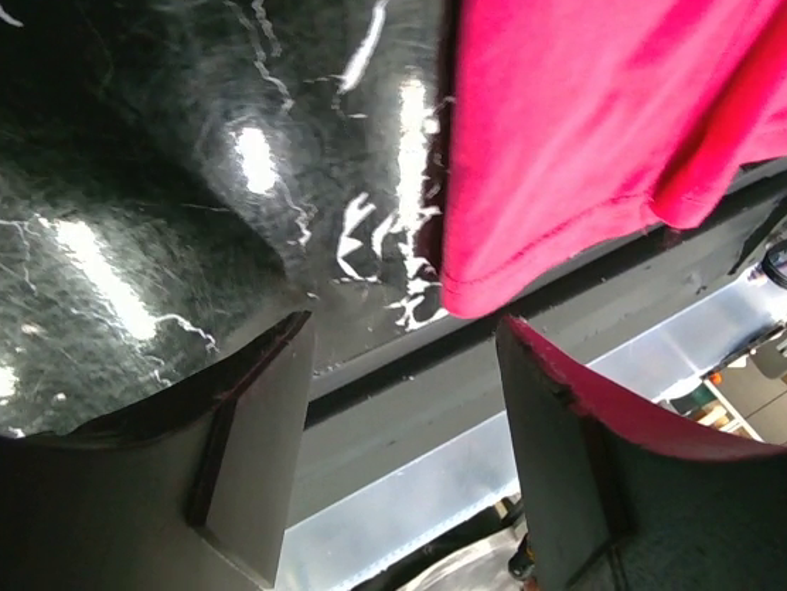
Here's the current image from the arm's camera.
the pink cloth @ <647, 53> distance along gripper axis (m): 0.052
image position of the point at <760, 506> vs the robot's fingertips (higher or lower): lower
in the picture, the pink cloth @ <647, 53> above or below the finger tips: above
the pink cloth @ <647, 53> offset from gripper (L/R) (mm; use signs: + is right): 63
